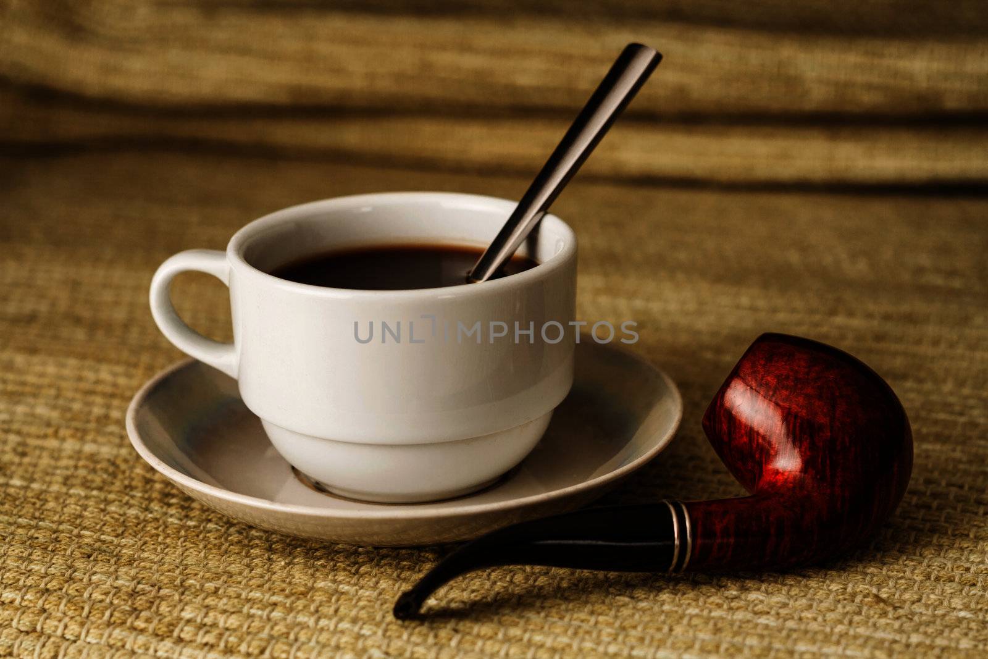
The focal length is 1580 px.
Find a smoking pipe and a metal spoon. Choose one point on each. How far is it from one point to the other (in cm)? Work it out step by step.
Smoking pipe: pixel (770, 449), depth ~ 38.5 cm
Metal spoon: pixel (569, 154), depth ~ 41.1 cm
Difference across the image ~ 8.8 cm
Depth difference = 41.1 - 38.5 = 2.6 cm
Distance = sqrt(difference across the image**2 + depth difference**2) = sqrt(8.8**2 + 2.6**2) = 9.2 cm
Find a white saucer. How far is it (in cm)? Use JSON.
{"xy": [281, 502], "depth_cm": 39.7}
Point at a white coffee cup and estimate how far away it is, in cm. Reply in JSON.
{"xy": [402, 373], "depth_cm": 37.7}
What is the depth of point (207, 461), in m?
0.42
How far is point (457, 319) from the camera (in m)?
0.37
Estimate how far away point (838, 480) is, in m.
0.38
